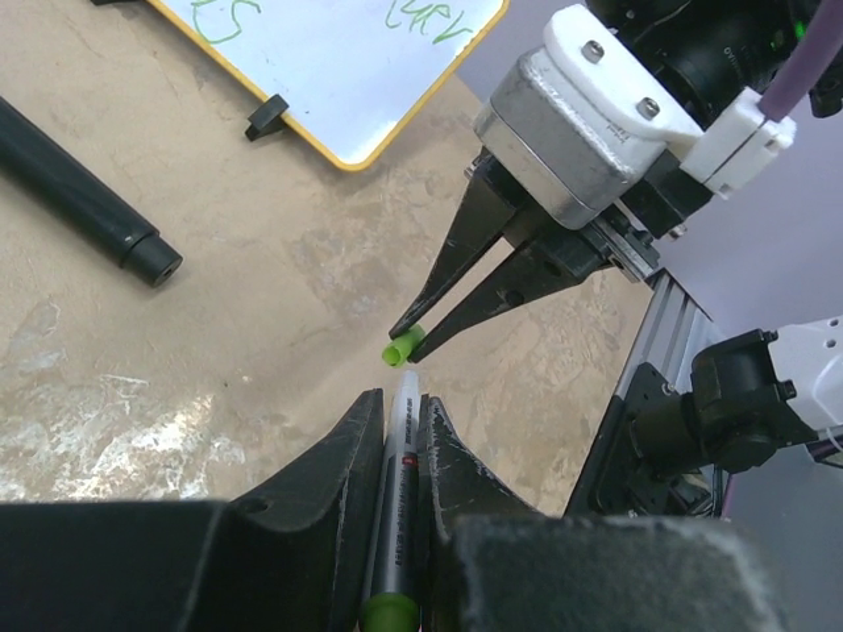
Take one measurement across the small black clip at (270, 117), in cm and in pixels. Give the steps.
Physical size ~ 4.1 cm
Endpoints: (246, 137), (288, 104)
Size in the image = sqrt((288 - 246)**2 + (137 - 104)**2) = 53 px
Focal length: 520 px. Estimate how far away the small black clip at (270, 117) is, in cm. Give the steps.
Distance = focal length * physical size / size in the image = 520 * 4.1 / 53 = 40.2 cm
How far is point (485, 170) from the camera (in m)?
0.178
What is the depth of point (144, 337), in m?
0.291
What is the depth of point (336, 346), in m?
0.359
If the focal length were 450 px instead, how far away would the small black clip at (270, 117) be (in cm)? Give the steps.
Distance = focal length * physical size / size in the image = 450 * 4.1 / 53 = 34.8 cm
